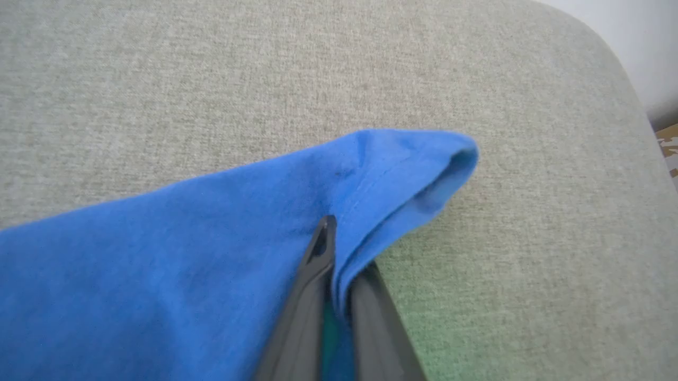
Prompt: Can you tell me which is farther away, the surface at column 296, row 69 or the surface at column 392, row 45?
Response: the surface at column 392, row 45

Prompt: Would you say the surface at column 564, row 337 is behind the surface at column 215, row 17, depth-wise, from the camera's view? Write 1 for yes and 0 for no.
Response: 0

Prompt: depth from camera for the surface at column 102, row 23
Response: around 128 mm

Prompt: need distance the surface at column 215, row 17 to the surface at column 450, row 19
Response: around 161 mm

